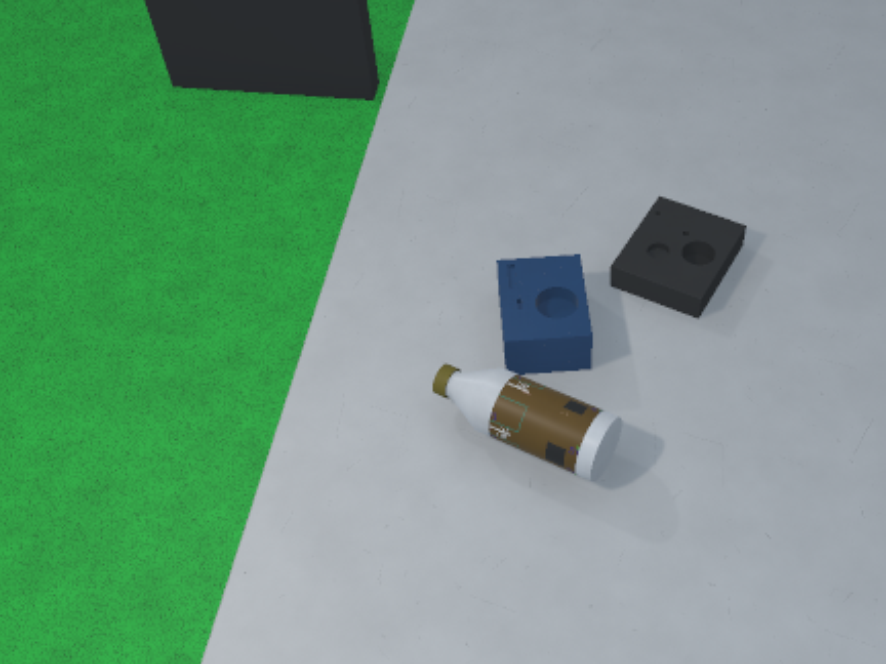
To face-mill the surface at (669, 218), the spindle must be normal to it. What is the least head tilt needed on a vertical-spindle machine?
About 1°.
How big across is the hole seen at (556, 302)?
About 42 mm.
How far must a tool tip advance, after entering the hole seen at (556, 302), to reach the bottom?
About 16 mm.
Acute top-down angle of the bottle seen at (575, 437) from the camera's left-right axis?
About 32°.
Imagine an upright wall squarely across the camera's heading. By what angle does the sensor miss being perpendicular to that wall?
About 42°.
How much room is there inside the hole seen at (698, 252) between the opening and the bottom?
About 19 mm.
